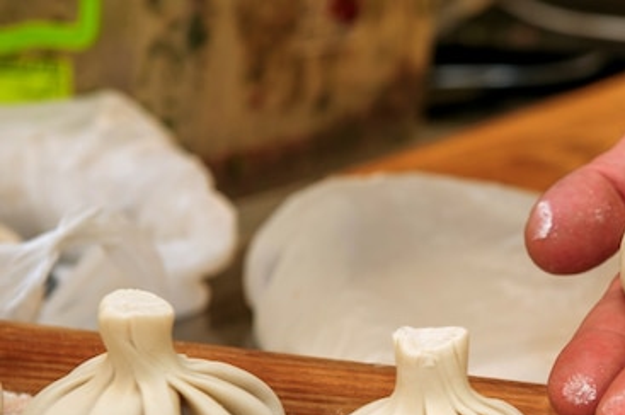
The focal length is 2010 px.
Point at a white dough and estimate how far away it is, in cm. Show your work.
Location: (411, 272)
Endpoints: (247, 259), (602, 293)
Apparent size = √((602 - 247)² + (293 - 259)²) = 357 px
Physical size ≈ 14.2 cm
Depth = focal length · physical size / apparent size = 2010 · 14.2 / 357 = 79.9 cm
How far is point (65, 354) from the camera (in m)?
0.643
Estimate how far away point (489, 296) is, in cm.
78.2
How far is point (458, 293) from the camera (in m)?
0.787
